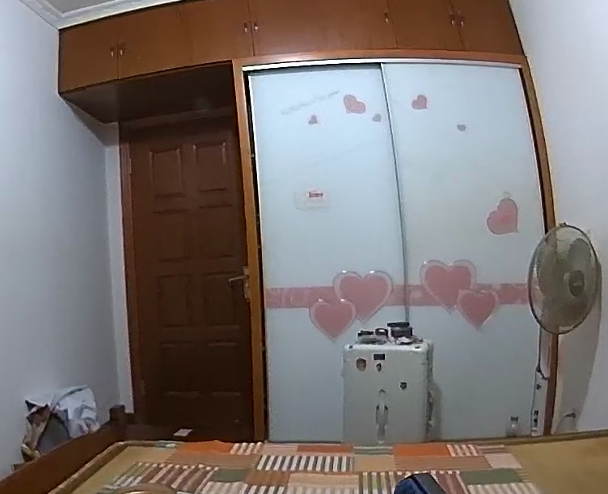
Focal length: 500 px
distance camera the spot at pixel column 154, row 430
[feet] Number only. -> 9.5
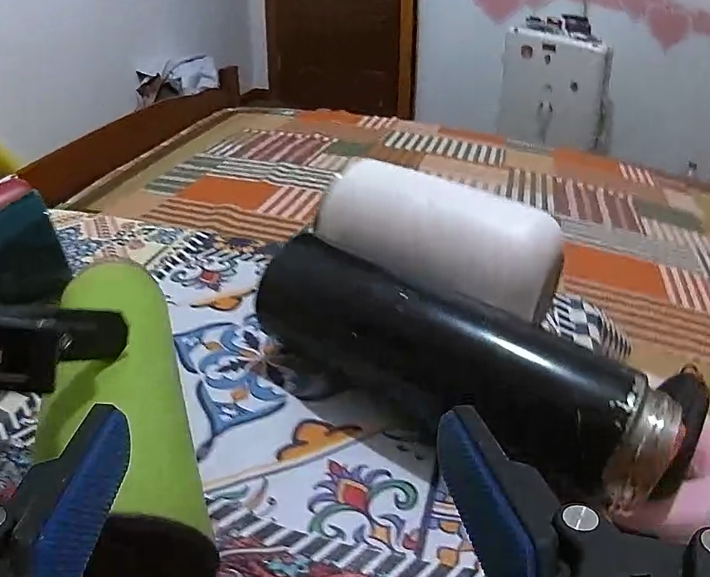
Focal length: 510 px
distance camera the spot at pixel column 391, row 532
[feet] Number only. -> 0.6
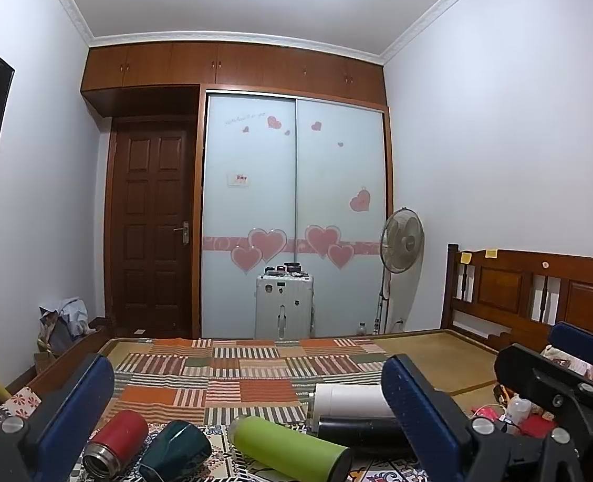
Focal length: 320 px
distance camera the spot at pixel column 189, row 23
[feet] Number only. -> 6.6
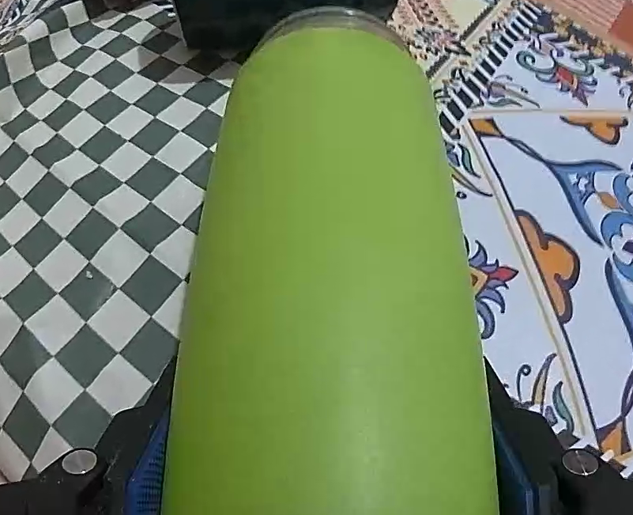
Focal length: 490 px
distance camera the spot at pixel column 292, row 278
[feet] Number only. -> 0.3
